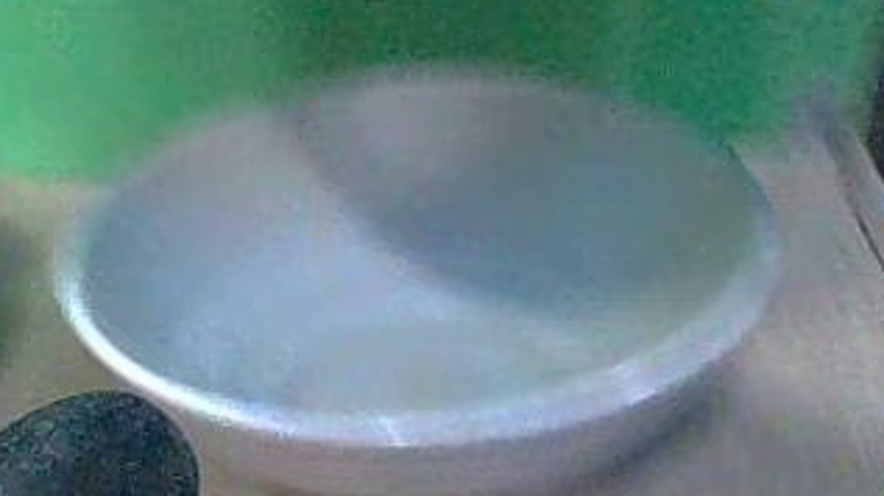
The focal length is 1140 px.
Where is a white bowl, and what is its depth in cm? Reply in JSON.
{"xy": [419, 299], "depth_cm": 31.6}
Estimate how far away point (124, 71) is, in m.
0.364
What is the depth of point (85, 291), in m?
0.259
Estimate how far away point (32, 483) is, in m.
0.078
